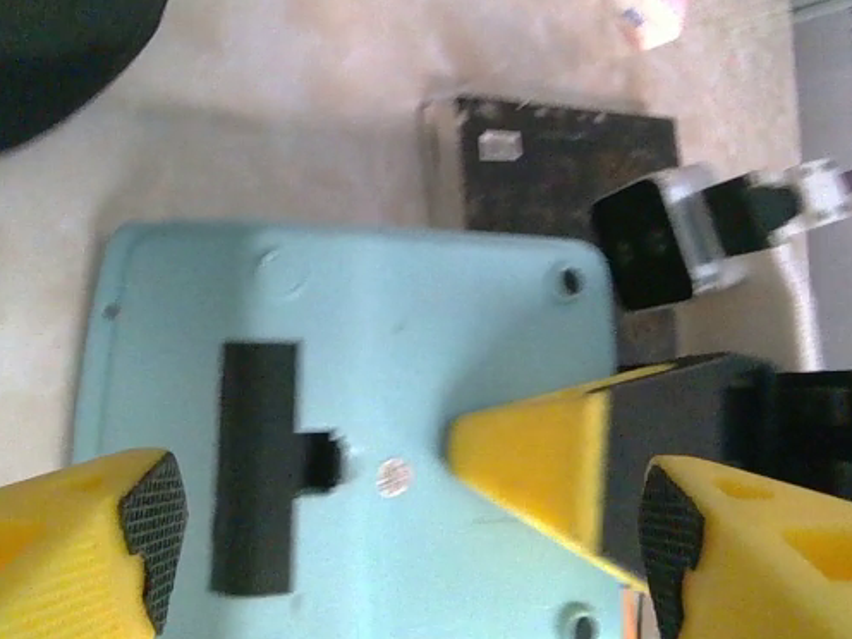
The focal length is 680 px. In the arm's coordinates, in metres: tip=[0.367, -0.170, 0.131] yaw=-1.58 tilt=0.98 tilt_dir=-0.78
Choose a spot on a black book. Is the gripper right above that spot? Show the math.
Black book: pixel (514, 165)
Going straight down, the gripper lands at: (96, 428)
Offset right in the picture ≈ 0.161 m
Offset up in the picture ≈ 0.100 m
Picture right, in the arm's axes = (cos(yaw), sin(yaw)) = (cos(-1.58), sin(-1.58)) = (-0.009, -1.000)
Picture up, in the arm's axes = (-sin(yaw), cos(yaw)) = (1.000, -0.009)
Move = offset right · picture right + offset up · picture up = 0.161 · (-0.009, -1.000) + 0.100 · (1.000, -0.009) = (0.099, -0.162) m
Target = tip + move = (0.367, -0.170) + (0.099, -0.162) = (0.466, -0.332) m
Distance to move = √(0.099² + (-0.162)²) = 0.190 m
Lined up (within 0.02 m)? 0.190 ≥ 0.02, so no
